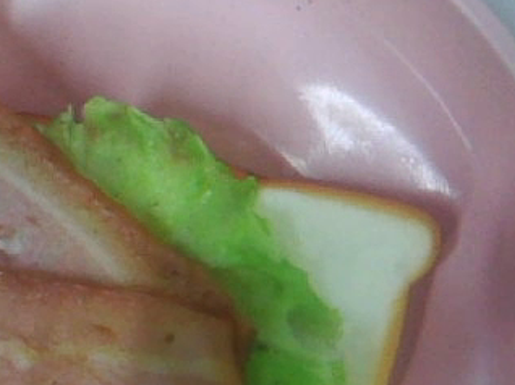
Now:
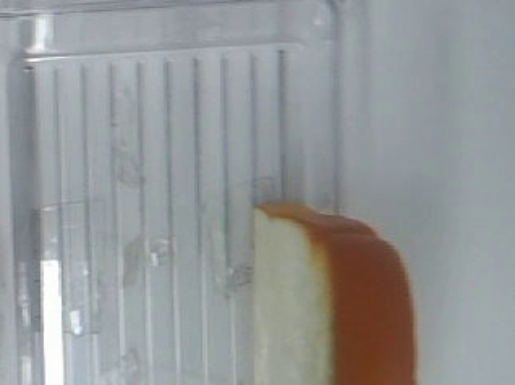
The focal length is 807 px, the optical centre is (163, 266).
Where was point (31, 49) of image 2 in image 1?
out of view
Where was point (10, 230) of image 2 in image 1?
out of view
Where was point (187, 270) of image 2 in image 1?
out of view
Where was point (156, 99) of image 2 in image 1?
out of view
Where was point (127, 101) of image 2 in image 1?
out of view
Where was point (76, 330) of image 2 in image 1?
out of view
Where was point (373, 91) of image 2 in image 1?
out of view
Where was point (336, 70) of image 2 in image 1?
out of view
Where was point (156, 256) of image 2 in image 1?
out of view
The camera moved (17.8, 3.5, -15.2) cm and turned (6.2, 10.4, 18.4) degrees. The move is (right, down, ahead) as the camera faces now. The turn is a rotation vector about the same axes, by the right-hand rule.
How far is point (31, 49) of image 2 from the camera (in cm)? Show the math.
Match in image 1: out of view, so can't triangulate
Depth by eye ≈ 31.8 cm
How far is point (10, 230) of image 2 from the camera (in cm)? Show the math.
Match in image 1: out of view, so can't triangulate
Depth by eye ≈ 32.4 cm
